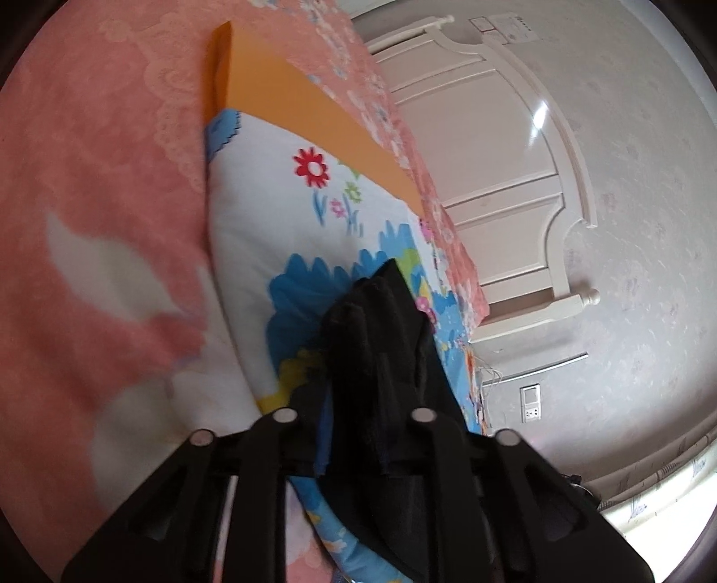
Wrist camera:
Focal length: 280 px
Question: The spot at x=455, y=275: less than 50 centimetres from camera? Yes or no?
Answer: no

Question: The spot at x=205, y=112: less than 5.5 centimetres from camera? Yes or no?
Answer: no

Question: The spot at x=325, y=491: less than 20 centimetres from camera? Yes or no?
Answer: yes

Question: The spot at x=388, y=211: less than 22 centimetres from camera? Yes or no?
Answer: no

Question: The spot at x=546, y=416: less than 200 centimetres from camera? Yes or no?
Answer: yes

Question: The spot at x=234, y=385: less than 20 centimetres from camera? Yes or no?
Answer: yes

